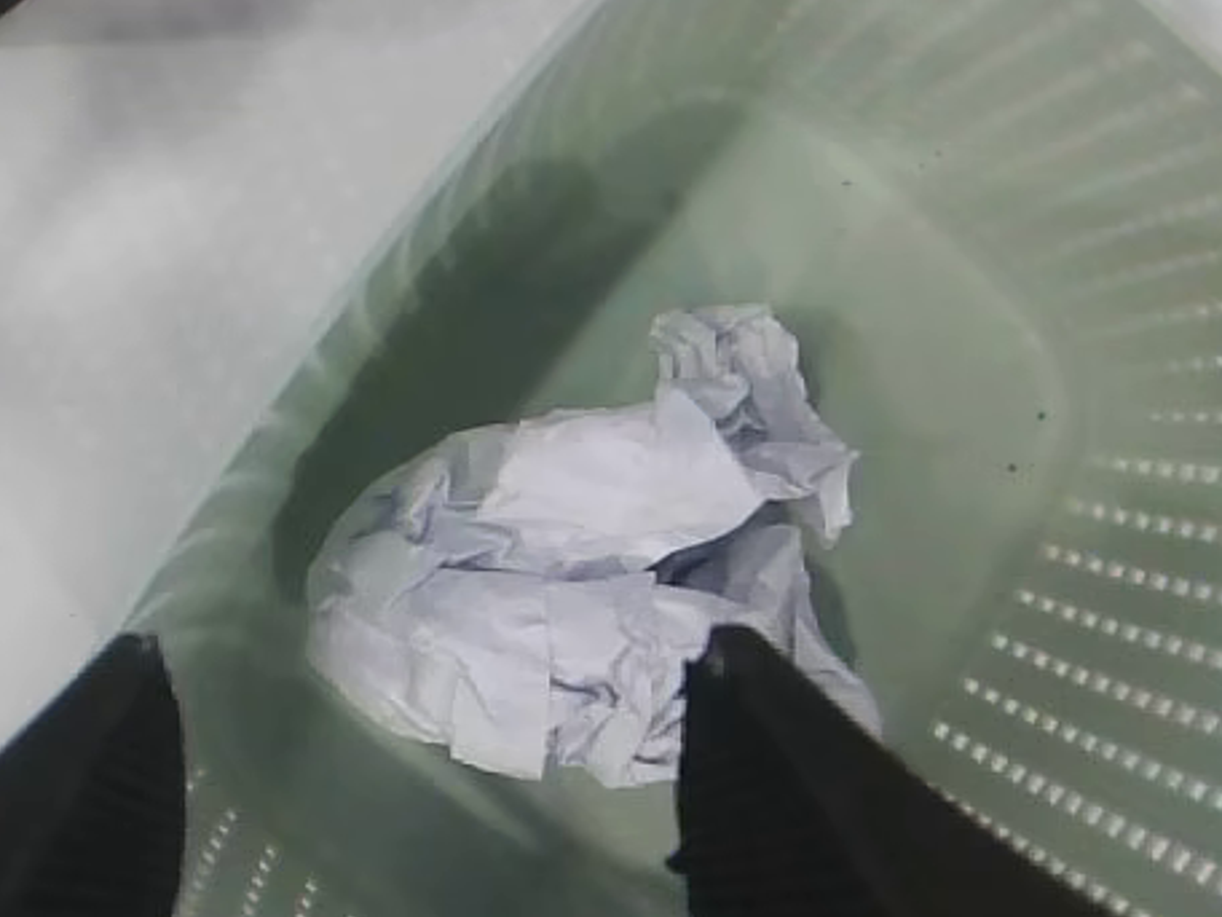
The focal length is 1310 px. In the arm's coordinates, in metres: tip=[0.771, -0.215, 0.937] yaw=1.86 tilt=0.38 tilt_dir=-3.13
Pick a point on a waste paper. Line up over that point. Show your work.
Waste paper: at (566, 551)
Spot straight below the gripper: (339, 478)
Offset right in the image ≈ 0.037 m
Offset up in the image ≈ -0.009 m
Image right, in the arm's axes = (cos(yaw), sin(yaw)) = (cos(1.86), sin(1.86)) = (-0.285, 0.958)
Image up, in the arm's axes = (-sin(yaw), cos(yaw)) = (-0.958, -0.285)
Move = offset right · image right + offset up · image up = 0.037 · (-0.285, 0.958) + (-0.009) · (-0.958, -0.285) = (-0.002, 0.038) m
Goal = tip + move = (0.771, -0.215) + (-0.002, 0.038) = (0.769, -0.177) m
Length of the move = √((-0.002)² + 0.038²) = 0.038 m
Lined up already (within 0.02 m)? 0.038 ≥ 0.02, so no
